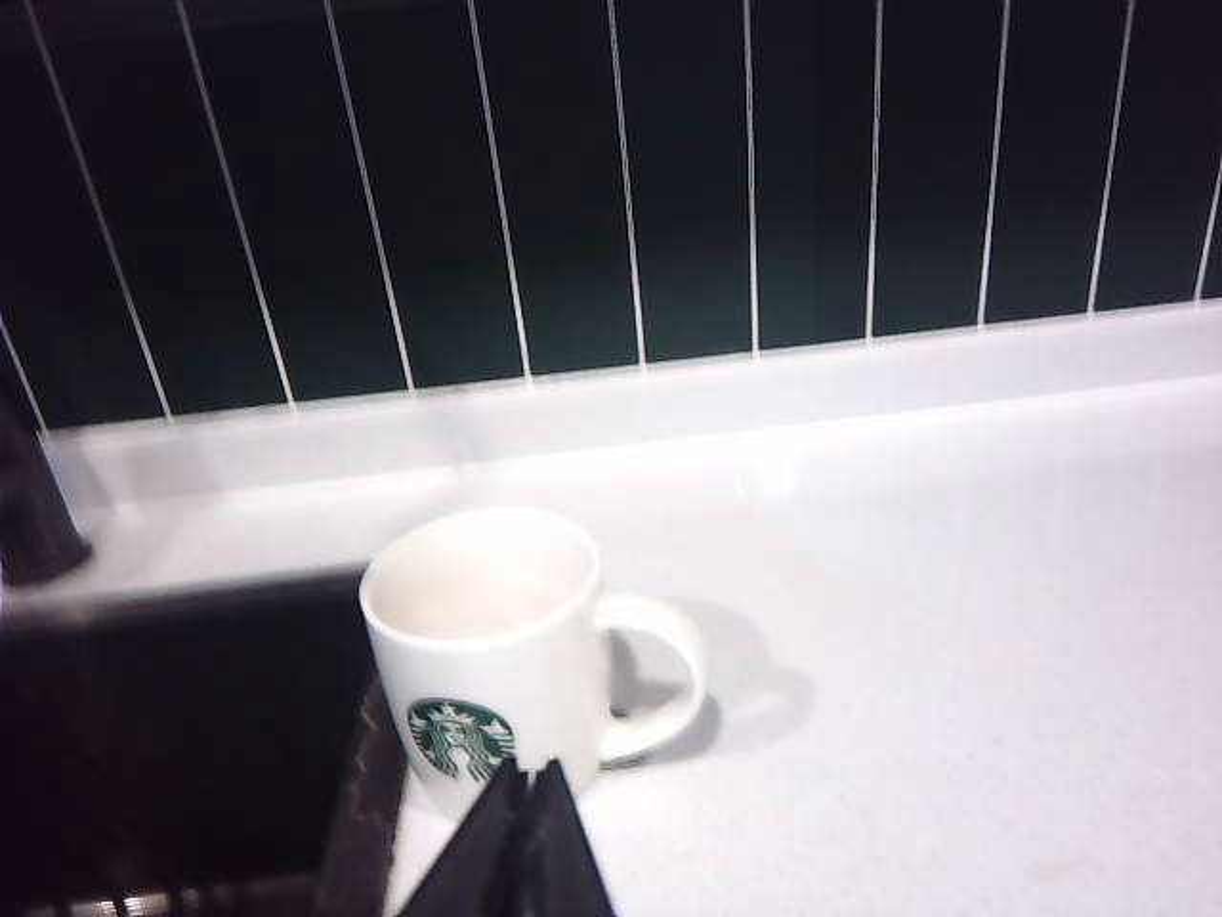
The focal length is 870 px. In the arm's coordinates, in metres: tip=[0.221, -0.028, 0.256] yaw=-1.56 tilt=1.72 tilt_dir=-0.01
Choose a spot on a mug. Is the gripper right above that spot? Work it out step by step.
Mug: at (487, 660)
Spot straight below the gripper: below the image
Error right in the image ≈ -0.046 m
Error up in the image ≈ 0.161 m
Image right, in the arm's axes = (cos(yaw), sin(yaw)) = (cos(-1.56), sin(-1.56)) = (0.011, -1.000)
Image up, in the arm's axes = (-sin(yaw), cos(yaw)) = (1.000, 0.011)
Move = error right · image right + error up · image up = -0.046 · (0.011, -1.000) + 0.161 · (1.000, 0.011) = (0.160, 0.048) m
Goal = tip + move = (0.221, -0.028) + (0.160, 0.048) = (0.381, 0.020) m
Distance to move = √(0.160² + 0.048²) = 0.167 m
Lined up (within 0.02 m)? 0.167 ≥ 0.02, so no
